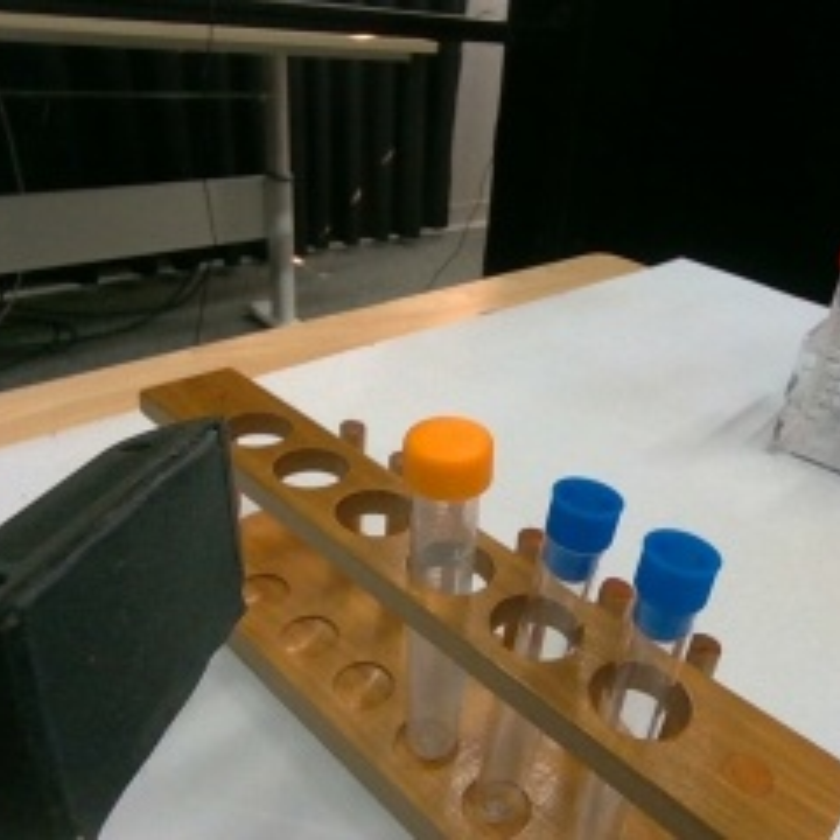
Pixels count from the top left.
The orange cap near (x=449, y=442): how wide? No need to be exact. The orange cap near (x=449, y=442) measures 0.02 m across.
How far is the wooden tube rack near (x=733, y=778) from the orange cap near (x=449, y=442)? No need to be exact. Measured in 3D, the distance from the wooden tube rack near (x=733, y=778) to the orange cap near (x=449, y=442) is 0.09 m.
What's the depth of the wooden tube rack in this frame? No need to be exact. The distance between the camera and the wooden tube rack comes out to 0.15 m.
